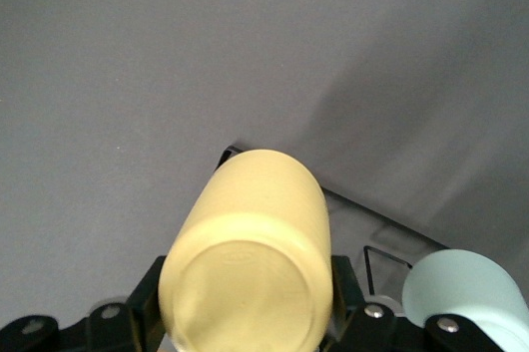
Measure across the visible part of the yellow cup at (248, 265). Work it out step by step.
True size ≈ 5.5 cm
Edges: (164, 265), (329, 265)
Size in pixels = 329 − 164 = 165 px
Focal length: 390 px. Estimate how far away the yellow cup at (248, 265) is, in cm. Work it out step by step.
Depth = focal length × true size / size in pixels = 390 × 5.5 / 165 = 13.0 cm
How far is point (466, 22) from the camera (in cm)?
30.7
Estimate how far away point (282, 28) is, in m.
0.313
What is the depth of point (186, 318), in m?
0.126
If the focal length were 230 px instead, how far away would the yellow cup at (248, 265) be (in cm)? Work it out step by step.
Depth = focal length × true size / size in pixels = 230 × 5.5 / 165 = 7.7 cm
